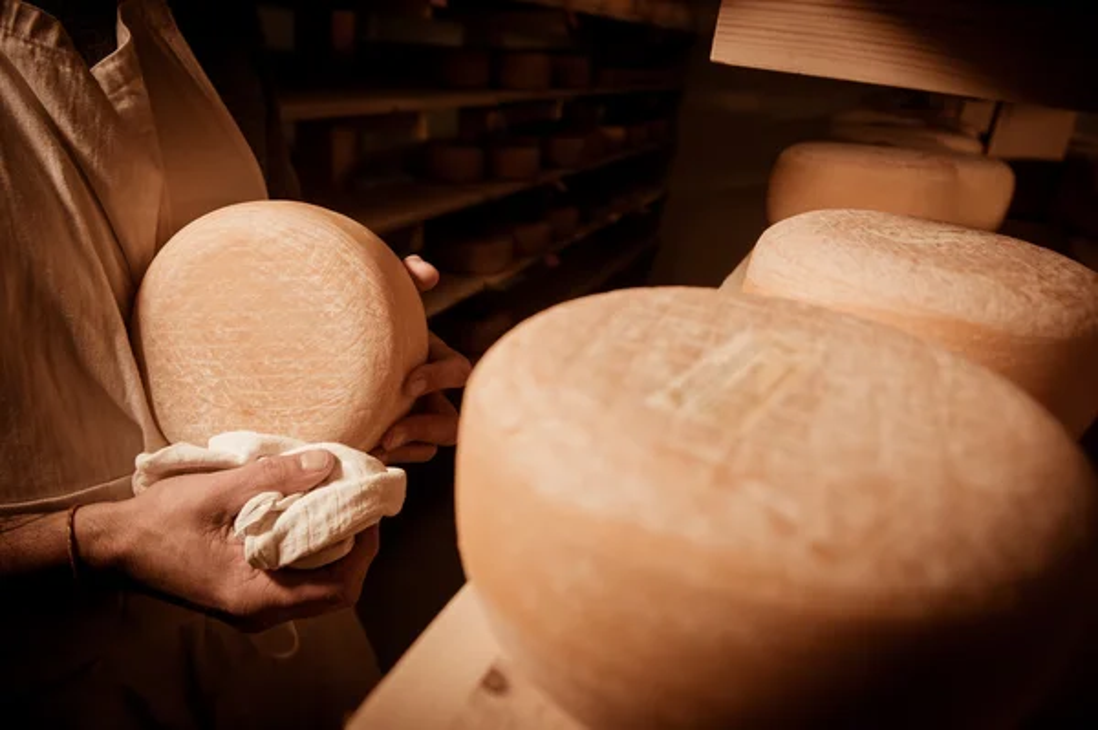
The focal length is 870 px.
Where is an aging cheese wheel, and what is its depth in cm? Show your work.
Location: (277, 326)
Edge pixels: (134, 319), (423, 337)
Apparent size = √((423 − 134)² + (337 − 319)²) = 290 px
True size ≈ 18.9 cm
Distance from the camera = focal length × true size / apparent size = 870 × 18.9 / 290 = 56.7 cm
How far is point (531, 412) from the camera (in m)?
0.325
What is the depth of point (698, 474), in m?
0.300
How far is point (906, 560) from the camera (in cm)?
28.8
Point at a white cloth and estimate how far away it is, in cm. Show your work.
Location: (290, 513)
Edge pixels: (136, 465), (399, 511)
Apparent size = √((399 − 136)² + (511 − 465)²) = 267 px
True size ≈ 16.1 cm
Distance from the camera = focal length × true size / apparent size = 870 × 16.1 / 267 = 52.5 cm
